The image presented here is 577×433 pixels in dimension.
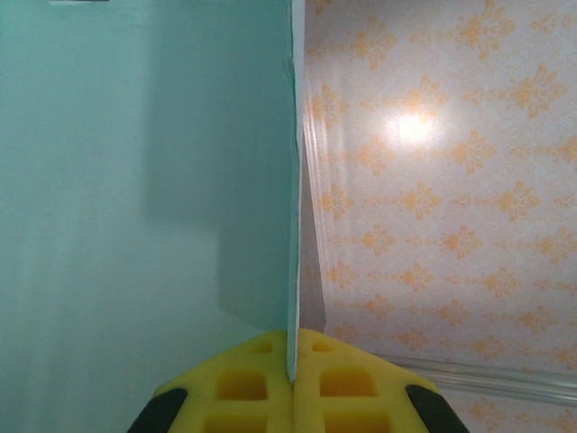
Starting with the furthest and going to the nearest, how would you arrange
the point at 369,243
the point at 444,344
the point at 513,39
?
1. the point at 444,344
2. the point at 369,243
3. the point at 513,39

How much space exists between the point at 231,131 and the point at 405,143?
401 mm

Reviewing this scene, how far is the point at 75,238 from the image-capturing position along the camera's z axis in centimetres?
12.1

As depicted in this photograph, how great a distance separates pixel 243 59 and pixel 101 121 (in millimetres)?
55

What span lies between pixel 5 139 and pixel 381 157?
0.437 meters

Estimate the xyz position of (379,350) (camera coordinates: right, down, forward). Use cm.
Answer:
(16.9, 26.6, 68.4)

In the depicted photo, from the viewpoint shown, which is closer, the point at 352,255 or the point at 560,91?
the point at 560,91

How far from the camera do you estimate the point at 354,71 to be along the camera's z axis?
44.4 centimetres

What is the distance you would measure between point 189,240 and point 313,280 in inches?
18.38

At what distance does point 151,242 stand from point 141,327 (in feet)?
0.096

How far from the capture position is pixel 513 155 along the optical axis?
1.469 ft

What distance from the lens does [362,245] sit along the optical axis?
1.877 feet

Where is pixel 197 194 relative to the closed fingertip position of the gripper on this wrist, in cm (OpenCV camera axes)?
(-3.3, -4.2, 2.7)

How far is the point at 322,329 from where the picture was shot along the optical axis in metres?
0.642

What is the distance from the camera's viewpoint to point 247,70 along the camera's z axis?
0.389ft

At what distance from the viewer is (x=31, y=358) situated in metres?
0.117

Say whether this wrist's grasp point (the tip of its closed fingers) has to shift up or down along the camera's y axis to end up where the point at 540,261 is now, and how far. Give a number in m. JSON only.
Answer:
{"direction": "down", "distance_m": 0.034}

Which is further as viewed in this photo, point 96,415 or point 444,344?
point 444,344

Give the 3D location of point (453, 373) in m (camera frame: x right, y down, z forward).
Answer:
(0.294, 0.291, 0.636)

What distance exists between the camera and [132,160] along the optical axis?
12.4cm

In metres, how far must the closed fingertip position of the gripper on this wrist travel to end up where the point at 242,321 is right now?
0.022

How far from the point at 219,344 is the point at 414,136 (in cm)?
42.6

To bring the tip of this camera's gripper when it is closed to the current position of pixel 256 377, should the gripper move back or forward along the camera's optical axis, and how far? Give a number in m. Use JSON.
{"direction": "back", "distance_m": 0.022}

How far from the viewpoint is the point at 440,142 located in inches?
18.21

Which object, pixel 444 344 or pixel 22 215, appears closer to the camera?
pixel 22 215

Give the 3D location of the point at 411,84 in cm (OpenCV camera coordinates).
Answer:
(14.8, -16.0, 43.6)

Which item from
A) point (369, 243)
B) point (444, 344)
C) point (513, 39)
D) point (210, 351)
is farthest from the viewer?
point (444, 344)
